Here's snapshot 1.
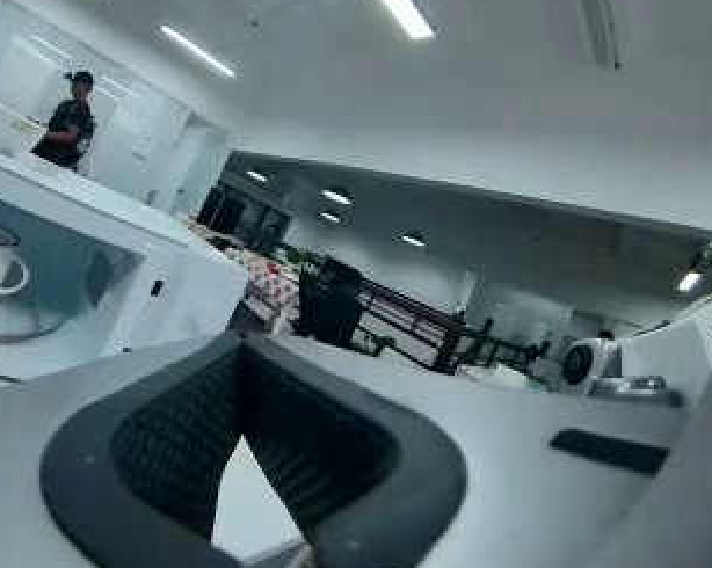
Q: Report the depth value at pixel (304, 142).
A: 4.34 m
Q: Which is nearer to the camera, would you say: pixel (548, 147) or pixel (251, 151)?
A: pixel (548, 147)
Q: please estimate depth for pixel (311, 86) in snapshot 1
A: 4.41 m
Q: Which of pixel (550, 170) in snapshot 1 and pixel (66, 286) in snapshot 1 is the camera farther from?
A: pixel (550, 170) in snapshot 1
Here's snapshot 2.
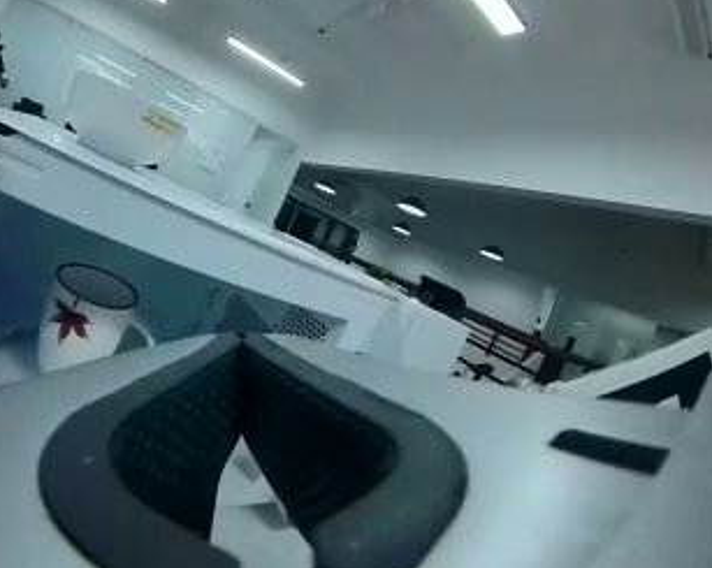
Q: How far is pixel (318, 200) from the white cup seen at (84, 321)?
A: 5.53 m
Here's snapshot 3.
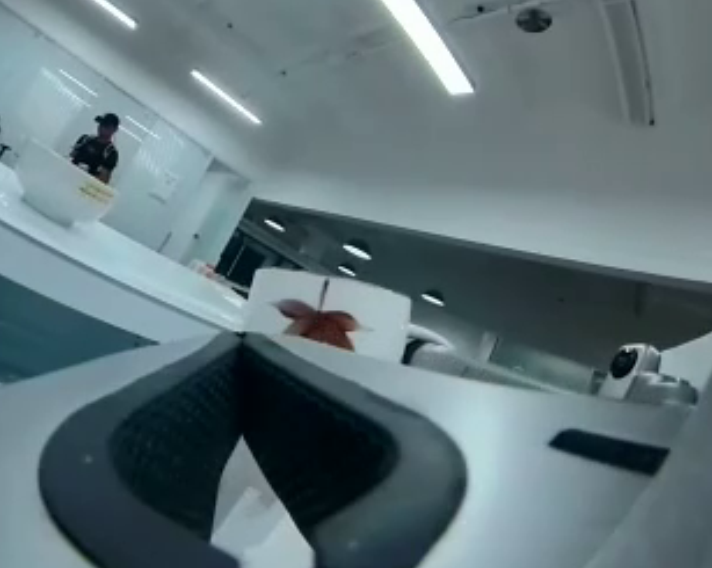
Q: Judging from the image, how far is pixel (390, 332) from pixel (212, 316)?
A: 0.18 m
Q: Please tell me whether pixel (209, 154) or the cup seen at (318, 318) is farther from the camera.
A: pixel (209, 154)
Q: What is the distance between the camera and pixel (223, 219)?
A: 5.25 m
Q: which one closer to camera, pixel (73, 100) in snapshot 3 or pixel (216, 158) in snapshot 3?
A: pixel (73, 100) in snapshot 3
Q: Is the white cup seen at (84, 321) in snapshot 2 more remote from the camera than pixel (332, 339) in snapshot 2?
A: no
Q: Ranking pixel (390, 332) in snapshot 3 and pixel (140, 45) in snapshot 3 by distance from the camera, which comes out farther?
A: pixel (140, 45) in snapshot 3
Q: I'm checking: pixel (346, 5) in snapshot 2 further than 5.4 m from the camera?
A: no
